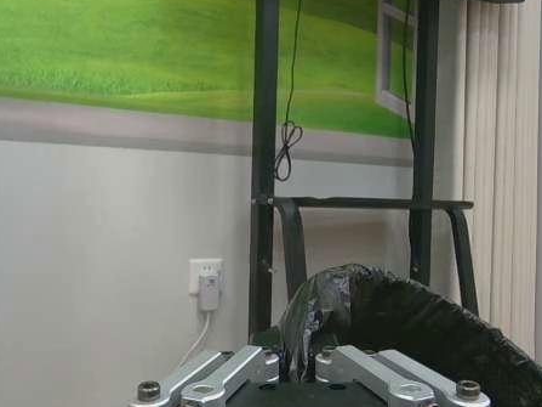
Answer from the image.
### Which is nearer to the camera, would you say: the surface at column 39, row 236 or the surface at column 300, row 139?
The surface at column 39, row 236

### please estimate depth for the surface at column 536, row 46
5.0 feet

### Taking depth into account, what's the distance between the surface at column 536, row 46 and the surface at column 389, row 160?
2.0 feet

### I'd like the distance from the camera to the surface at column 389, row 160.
4.8 feet

